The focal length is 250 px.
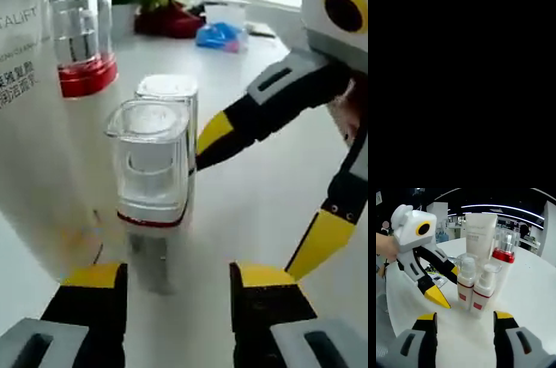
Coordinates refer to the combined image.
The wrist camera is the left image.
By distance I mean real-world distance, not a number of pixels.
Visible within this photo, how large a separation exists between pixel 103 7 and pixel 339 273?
236mm

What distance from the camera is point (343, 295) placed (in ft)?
0.49

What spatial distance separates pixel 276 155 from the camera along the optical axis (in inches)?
10.89

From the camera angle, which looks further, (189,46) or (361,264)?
(189,46)

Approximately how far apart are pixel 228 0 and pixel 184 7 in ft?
4.08

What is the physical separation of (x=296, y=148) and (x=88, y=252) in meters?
0.26

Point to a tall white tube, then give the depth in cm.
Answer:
[2,89], 5.6 cm

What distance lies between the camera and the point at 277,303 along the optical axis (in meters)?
0.07

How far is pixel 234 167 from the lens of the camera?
0.26m

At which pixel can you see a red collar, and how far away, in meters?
(86, 78), 0.100 meters

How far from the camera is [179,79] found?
0.11 metres

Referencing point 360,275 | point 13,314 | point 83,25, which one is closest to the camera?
point 83,25

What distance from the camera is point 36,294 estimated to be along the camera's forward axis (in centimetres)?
14.5

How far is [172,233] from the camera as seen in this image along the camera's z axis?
0.341ft

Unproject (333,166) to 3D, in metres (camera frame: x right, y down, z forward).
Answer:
(0.178, -0.017, 0.264)

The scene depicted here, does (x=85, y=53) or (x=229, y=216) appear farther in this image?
(x=229, y=216)

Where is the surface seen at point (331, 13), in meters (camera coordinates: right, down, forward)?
(0.078, -0.084, 0.092)

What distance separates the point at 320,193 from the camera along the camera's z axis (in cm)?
23.1

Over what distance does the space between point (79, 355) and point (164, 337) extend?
0.321ft
